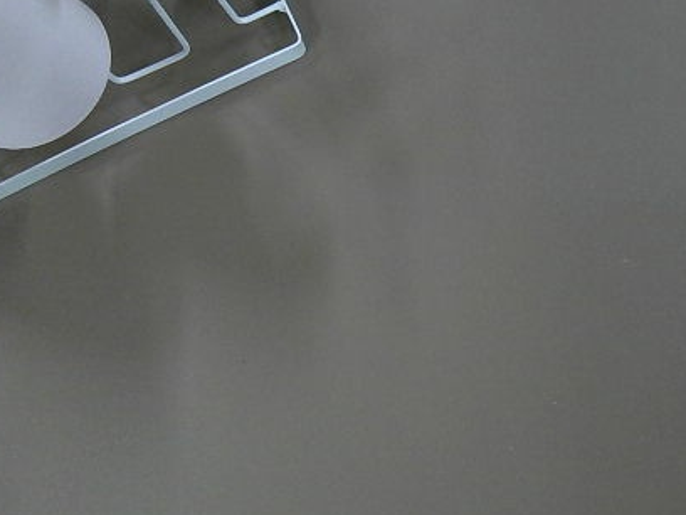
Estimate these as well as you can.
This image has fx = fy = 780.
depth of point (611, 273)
approx. 39.0 cm
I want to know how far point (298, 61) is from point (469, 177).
approx. 11.6 cm
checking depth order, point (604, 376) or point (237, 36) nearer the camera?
point (604, 376)
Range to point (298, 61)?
approx. 43.4 cm
